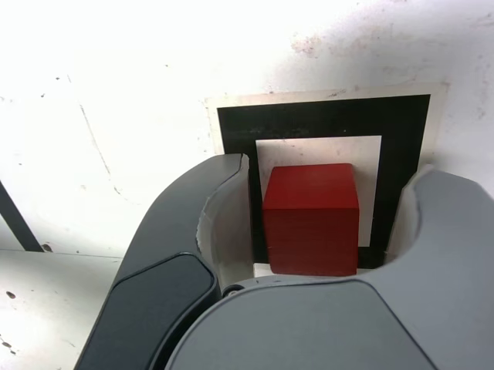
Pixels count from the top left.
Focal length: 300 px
Q: If you guide a person sharing the camera's view toward the thin black strip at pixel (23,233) by clock directions, with 12 straight ahead, is it closer to 3 o'clock or 9 o'clock?
A. 9 o'clock
B. 3 o'clock
A: A
Q: If the thin black strip is handed over to where the small matte red cube at pixel (311,200) sits, which way does it travel in the image, right or left?
A. left
B. right
A: B
Q: Suppose one were moved onto the camera's line of sight to the other, both keeping their distances. Which of the small matte red cube at pixel (311,200) or the thin black strip would be blocked?
A. the small matte red cube
B. the thin black strip
A: B
